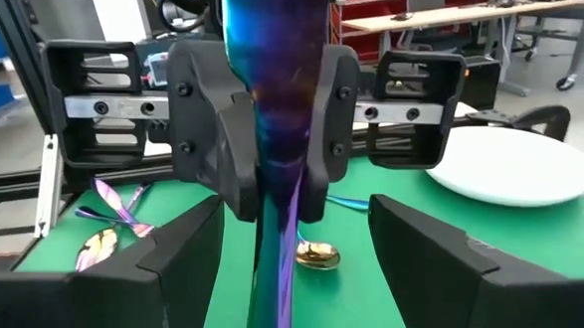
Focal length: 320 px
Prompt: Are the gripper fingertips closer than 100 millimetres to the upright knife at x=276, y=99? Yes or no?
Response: yes

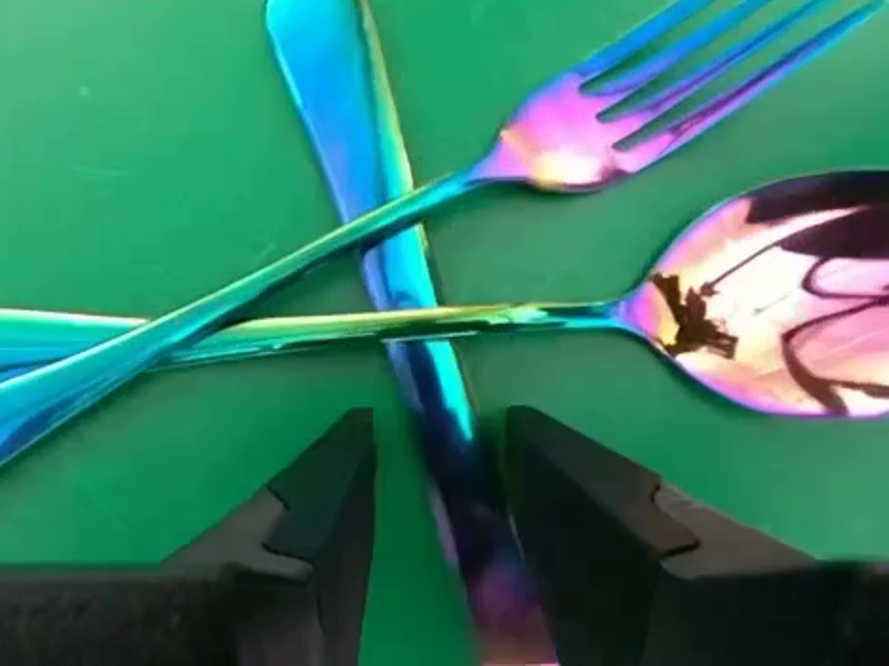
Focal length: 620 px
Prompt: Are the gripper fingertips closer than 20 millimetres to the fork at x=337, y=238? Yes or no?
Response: no

